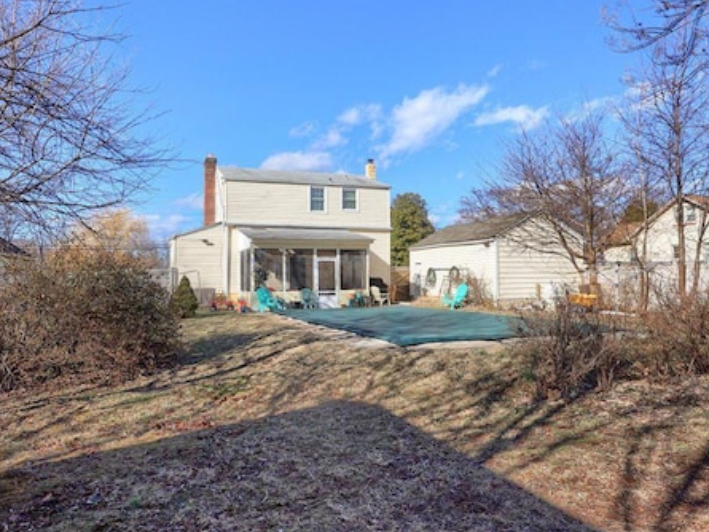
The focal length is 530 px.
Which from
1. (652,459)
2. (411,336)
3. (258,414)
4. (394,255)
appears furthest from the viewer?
(394,255)

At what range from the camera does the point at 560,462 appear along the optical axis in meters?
4.16

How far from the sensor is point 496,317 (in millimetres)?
13259

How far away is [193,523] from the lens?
10.3 feet

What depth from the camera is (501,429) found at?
5.02 m

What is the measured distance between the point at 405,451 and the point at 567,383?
7.97 ft

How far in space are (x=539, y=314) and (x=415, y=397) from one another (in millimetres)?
1743

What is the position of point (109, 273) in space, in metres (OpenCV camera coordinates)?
(-3.50, 0.10, 7.40)

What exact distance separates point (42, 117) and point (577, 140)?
13901mm

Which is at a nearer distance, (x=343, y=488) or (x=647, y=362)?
(x=343, y=488)

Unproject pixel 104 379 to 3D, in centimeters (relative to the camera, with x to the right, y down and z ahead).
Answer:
(-350, 159, 725)

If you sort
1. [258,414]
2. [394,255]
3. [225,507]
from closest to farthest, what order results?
1. [225,507]
2. [258,414]
3. [394,255]

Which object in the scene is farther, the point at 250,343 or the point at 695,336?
the point at 250,343

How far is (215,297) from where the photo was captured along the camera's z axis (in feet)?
63.9

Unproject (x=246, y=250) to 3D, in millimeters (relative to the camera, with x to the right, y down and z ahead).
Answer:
(-4032, -561, 19427)

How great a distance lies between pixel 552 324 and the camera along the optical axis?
596cm

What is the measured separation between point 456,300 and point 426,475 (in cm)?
1418

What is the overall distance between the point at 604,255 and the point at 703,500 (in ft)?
49.7

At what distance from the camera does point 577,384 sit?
5.98 m

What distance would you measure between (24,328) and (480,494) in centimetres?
606

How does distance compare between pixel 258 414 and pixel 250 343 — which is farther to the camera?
pixel 250 343

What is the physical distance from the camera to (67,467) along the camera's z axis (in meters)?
4.12

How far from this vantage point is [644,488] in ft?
12.1
